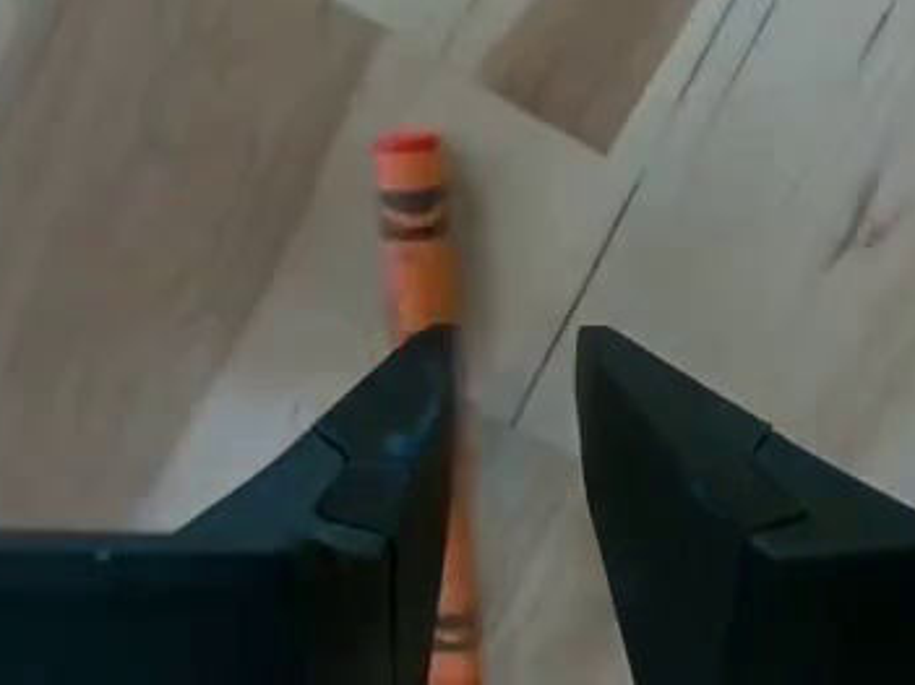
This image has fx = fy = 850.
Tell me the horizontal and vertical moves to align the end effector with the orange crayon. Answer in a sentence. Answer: Jog 0.015 metres left and 0.026 metres up.
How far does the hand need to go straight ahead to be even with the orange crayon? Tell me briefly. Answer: Still 0.007 metres.
